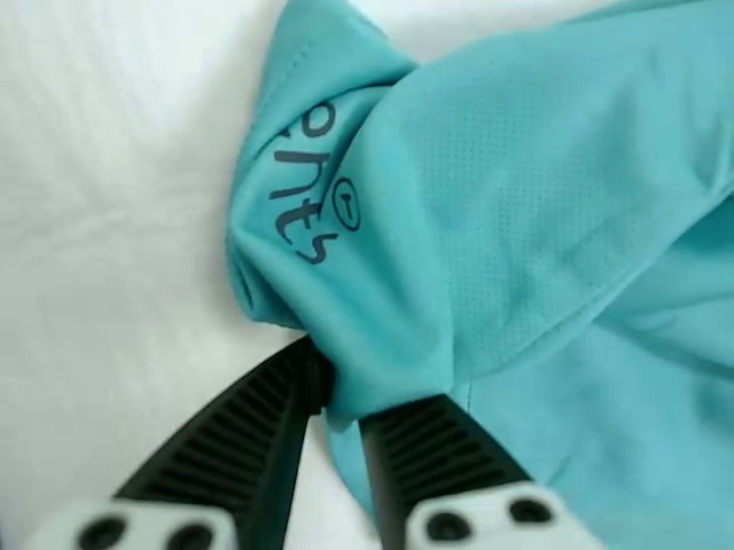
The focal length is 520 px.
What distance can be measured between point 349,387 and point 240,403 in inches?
0.92

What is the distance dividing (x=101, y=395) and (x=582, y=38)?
0.17 metres

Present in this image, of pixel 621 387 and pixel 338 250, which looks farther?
pixel 621 387

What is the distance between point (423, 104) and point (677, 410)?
0.388 ft

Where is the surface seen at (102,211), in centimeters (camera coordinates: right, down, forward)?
(-7.6, -1.9, 14.9)

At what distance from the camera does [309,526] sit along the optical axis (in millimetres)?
186

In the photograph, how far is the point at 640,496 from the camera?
0.16 metres

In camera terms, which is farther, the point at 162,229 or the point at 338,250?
the point at 162,229

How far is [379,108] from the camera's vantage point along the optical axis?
4.77 inches

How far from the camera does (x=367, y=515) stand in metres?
0.18

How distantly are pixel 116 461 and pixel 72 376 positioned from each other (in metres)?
0.03

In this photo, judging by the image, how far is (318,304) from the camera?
11.8 centimetres

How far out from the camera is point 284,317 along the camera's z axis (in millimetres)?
136

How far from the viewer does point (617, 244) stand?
5.04 inches

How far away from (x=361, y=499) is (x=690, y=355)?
112mm

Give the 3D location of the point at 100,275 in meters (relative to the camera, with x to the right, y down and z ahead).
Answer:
(-0.080, 0.000, 0.156)

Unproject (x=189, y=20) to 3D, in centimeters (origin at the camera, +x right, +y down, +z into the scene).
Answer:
(-4.4, -6.4, 13.0)

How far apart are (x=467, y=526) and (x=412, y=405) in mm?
36

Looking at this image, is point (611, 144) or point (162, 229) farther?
point (162, 229)

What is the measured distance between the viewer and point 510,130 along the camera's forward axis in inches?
4.83

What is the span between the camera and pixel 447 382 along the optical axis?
4.40 inches
